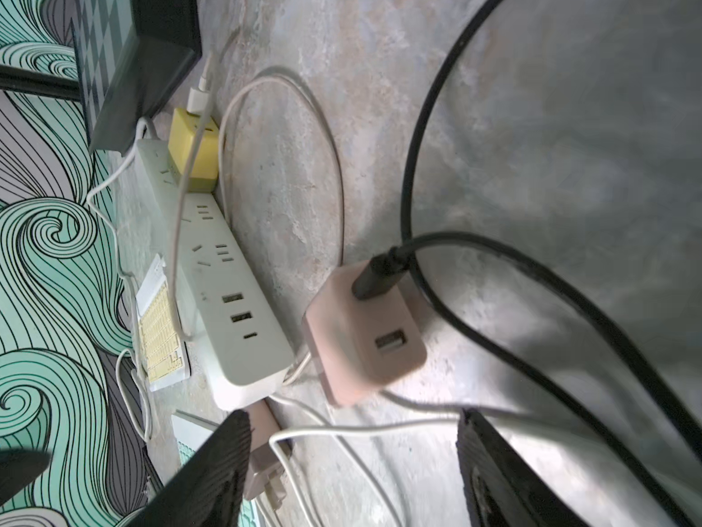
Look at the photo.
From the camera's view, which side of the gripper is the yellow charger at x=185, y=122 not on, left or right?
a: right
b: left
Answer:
a
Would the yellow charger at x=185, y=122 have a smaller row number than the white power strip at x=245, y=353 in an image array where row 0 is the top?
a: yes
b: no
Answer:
a
